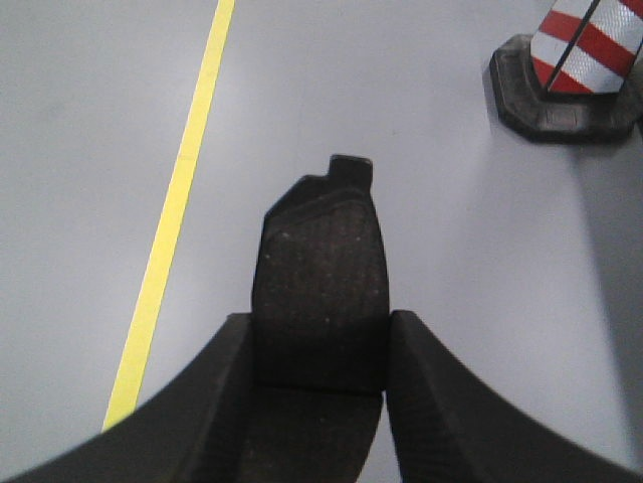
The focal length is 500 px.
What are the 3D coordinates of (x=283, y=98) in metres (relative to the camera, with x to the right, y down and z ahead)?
(-0.113, -0.357, 1.410)

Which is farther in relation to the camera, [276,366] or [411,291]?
[411,291]

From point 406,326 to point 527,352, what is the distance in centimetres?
104.6

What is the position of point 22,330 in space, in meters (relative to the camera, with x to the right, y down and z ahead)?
(-0.632, 0.224, 1.046)

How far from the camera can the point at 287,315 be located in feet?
0.42

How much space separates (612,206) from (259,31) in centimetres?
111.5

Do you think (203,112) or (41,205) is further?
(203,112)

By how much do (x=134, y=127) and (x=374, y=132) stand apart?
648 millimetres

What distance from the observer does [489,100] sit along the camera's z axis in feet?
4.65

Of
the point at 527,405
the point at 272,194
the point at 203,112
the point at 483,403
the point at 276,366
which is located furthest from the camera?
the point at 203,112

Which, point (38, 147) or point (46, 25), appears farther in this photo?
point (46, 25)

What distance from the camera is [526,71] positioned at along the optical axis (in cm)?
137.1

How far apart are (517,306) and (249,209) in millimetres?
656

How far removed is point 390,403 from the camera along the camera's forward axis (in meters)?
0.12

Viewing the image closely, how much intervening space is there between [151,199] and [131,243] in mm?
124

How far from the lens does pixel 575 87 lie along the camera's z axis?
1283 mm

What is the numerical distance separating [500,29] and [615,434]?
3.883 feet

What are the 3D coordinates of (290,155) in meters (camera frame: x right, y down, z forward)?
(-0.086, -0.181, 1.304)

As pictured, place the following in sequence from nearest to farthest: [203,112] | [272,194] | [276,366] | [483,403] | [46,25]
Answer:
1. [483,403]
2. [276,366]
3. [272,194]
4. [203,112]
5. [46,25]

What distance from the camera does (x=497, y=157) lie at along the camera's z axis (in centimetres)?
131.3

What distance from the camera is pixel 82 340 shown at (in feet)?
3.40

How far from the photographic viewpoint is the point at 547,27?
130.2 cm

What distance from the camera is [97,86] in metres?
1.42
